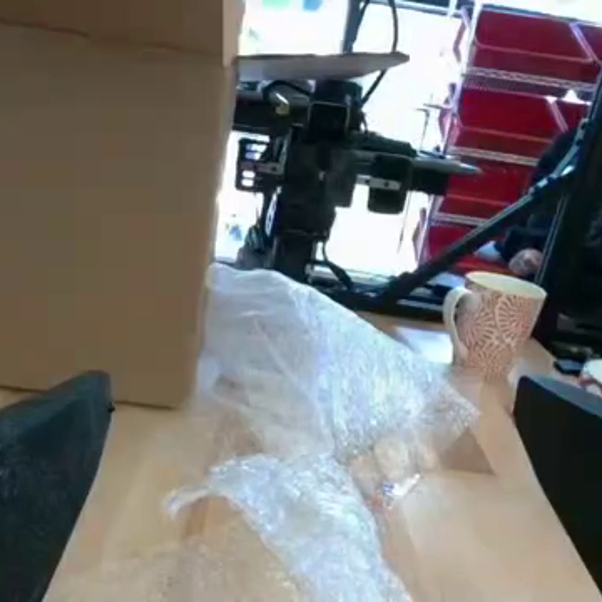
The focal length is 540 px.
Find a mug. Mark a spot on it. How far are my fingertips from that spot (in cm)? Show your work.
Where the fingertips would meet: pixel (317, 401), depth ≈ 11.0 cm
Mug: pixel (490, 306), depth ≈ 60.1 cm
Ahead = object depth - fingertip depth = 60.1 - 11.0 = 49.1 cm
Right of the fingertips ≈ 23.9 cm
Down from the fingertips ≈ -1.9 cm
Straight-line distance = sqrt(ahead^2 + right^2 + down^2) = sqrt(49.1^2 + 23.9^2 + (-1.9)^2) = 54.6 cm
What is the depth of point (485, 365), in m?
0.62
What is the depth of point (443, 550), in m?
0.32
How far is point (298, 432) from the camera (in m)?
0.42
